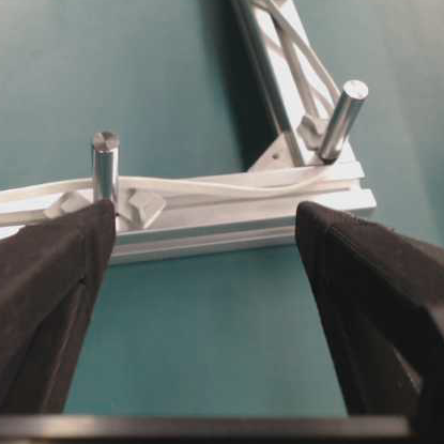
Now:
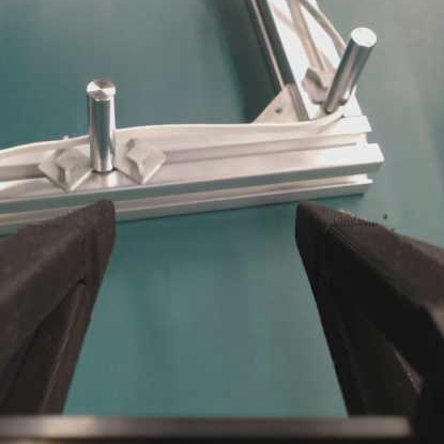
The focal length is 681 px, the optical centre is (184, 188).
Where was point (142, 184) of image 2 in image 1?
[143, 229]
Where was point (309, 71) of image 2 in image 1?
[305, 118]
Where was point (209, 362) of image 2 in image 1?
[207, 403]
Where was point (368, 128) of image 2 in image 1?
[361, 174]
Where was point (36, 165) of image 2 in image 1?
[42, 210]
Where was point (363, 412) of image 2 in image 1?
on the gripper
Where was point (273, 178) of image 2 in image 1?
[270, 222]
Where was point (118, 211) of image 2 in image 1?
[120, 254]
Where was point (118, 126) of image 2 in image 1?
[120, 175]
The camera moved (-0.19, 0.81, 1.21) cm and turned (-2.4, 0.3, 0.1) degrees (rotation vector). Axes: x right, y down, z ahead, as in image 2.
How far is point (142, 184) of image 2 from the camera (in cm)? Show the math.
Match in image 1: (143, 229)
Lens distortion: small
With the camera's turn undone = (143, 229) rotated by (2.4, -0.3, -0.1) degrees = (140, 201)
Parallax in y = 201 - 184 = 17 px
Pixels from centre = 201 - 188 = 13 px
Depth = (focal length · move down - pixels from centre · move ahead) / parallax = (681 · 0.81 - 13 · 1.21) / 17 = (551.61 - 15.73) / 17 = 535.88 / 17 = 31.5 cm
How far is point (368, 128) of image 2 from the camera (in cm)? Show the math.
Match in image 1: (361, 174)
Lens distortion: small
With the camera's turn undone = (361, 174) rotated by (2.4, -0.3, -0.1) degrees = (357, 145)
Parallax in y = 145 - 128 = 17 px
Pixels from centre = 145 - 188 = -43 px
Depth = (focal length · move down - pixels from centre · move ahead) / parallax = (681 · 0.81 - (-43) · 1.21) / 17 = (551.61 - (-52.03)) / 17 = 603.64 / 17 = 35.5 cm
